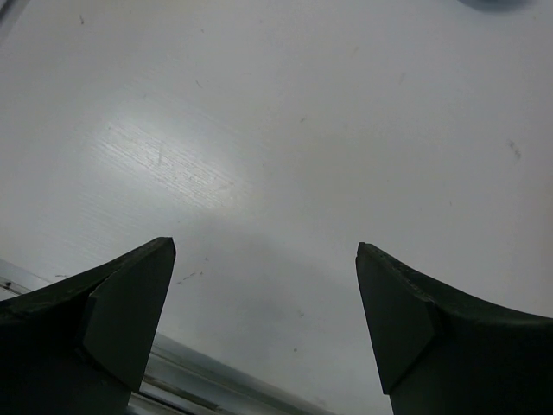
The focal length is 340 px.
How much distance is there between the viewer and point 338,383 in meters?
0.377

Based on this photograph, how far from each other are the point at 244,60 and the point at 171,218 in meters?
0.184

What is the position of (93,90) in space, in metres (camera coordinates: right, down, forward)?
(-0.181, -0.119, 0.332)

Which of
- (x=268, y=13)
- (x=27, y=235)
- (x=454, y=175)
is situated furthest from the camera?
(x=454, y=175)

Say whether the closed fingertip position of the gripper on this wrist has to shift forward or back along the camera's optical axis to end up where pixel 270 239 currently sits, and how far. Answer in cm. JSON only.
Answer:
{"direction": "forward", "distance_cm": 21.4}

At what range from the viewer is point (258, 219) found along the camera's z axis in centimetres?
36.2

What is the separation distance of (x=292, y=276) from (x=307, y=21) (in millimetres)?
282

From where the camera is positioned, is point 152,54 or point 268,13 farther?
point 268,13

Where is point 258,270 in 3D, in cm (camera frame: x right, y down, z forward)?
(-1.9, 6.3, 36.1)

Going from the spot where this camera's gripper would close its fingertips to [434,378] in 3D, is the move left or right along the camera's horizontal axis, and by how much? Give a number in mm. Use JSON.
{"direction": "right", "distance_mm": 42}

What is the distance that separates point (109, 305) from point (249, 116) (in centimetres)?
29.5

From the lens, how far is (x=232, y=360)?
356mm

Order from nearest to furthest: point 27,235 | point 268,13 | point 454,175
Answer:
point 27,235, point 268,13, point 454,175

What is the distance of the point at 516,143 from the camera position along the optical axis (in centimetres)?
42.4

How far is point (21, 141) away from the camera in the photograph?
320mm

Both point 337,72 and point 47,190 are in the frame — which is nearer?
point 47,190

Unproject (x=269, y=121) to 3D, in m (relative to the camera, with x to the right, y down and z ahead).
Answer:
(-0.008, -0.096, 0.364)

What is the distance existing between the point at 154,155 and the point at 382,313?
0.294 m

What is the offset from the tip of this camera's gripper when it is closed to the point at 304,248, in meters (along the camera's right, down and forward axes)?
(0.037, 0.025, 0.222)

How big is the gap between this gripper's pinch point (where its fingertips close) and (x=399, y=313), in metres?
0.068

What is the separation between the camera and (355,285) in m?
0.381

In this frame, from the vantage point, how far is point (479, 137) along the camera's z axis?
414mm

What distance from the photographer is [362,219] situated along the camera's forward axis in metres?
0.384

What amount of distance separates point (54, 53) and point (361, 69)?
319mm

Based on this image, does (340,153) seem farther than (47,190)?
Yes

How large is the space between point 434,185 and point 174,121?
30.3 cm

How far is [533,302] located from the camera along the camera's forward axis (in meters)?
0.426
